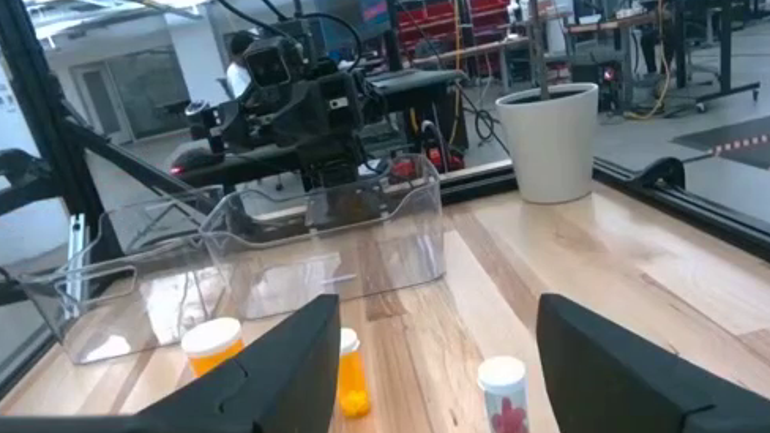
Looking at the image, is the round white cap at (500, 370) situated on the gripper's left or right?
a. left b. right
Answer: b.
How should I move — left/right, up/down — so the gripper aims at the bottle at (354, 399)?
a. right by 3.1 cm, then up by 19.9 cm b. left by 3.1 cm, then down by 19.9 cm c. left by 3.1 cm, then up by 19.9 cm d. right by 3.1 cm, then down by 19.9 cm
Answer: b.
What distance along the pointing axis separates the jaws from the round white cap at (500, 370)?
a. 24.0 cm b. 15.3 cm c. 9.8 cm d. 6.2 cm
Answer: b.
Seen from my wrist camera, is the round white cap at (500, 370) above or below my line, and how far?
a. up by 13.1 cm b. down by 13.1 cm
Answer: b.
Project the fingertip-to-bottle at (354, 399) vector onto the approach axis: how long is it?
a. 5.4 cm b. 13.4 cm c. 21.1 cm d. 8.5 cm
Answer: c.
